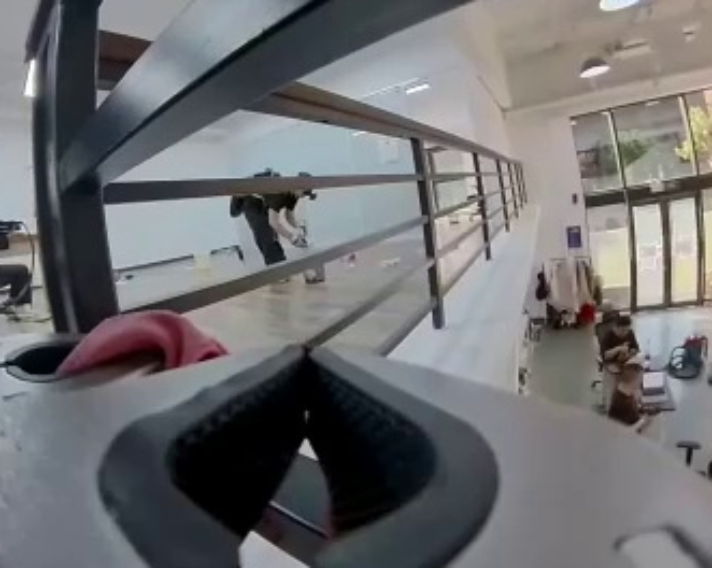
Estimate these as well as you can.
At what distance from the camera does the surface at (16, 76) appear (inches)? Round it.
The surface at (16, 76) sits about 93 in away.

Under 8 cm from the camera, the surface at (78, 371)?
no

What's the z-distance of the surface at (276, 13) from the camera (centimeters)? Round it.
Approximately 6 cm.

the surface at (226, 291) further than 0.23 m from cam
yes

